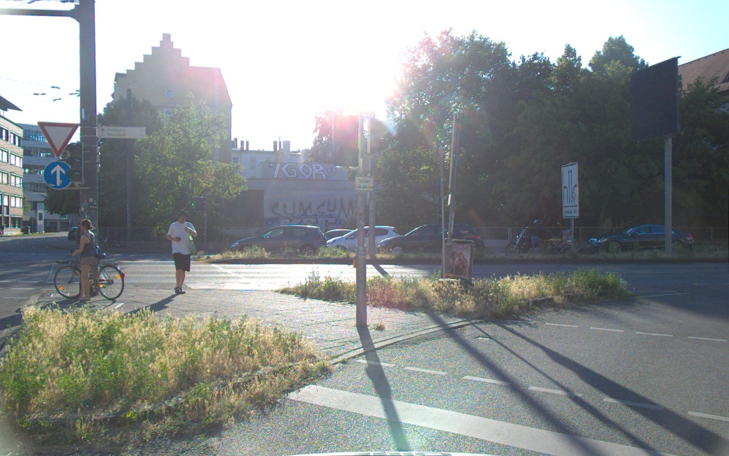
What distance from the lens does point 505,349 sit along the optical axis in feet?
25.8

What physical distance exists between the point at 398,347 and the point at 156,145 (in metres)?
35.5

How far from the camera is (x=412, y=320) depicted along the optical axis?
10.00 metres

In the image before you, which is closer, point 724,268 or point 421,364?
point 421,364

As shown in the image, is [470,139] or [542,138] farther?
[470,139]

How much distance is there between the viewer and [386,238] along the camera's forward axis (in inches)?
1171

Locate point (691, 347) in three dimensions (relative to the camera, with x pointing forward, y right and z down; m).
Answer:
(8.22, 4.31, 1.57)

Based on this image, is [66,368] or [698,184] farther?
[698,184]

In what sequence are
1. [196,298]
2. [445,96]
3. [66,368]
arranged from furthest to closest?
[445,96] > [196,298] > [66,368]

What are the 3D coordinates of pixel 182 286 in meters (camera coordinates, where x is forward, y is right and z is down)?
(14.14, -4.35, 1.36)

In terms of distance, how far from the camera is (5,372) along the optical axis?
5.50 metres

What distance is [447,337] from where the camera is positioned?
8718 mm

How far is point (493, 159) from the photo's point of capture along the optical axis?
1994 inches

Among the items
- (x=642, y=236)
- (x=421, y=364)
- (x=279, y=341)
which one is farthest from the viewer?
(x=642, y=236)

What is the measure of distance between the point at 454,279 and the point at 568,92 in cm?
3996

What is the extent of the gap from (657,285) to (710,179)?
107ft

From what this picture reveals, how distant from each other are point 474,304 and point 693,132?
36253 millimetres

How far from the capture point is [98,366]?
5632 mm

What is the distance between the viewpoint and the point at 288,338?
751 centimetres

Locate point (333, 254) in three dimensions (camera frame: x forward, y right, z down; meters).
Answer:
(24.11, -1.44, 1.11)

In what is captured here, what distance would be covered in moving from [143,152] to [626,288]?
3859cm

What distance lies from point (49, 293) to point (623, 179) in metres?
34.7

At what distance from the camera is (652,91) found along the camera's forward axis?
24.2 metres
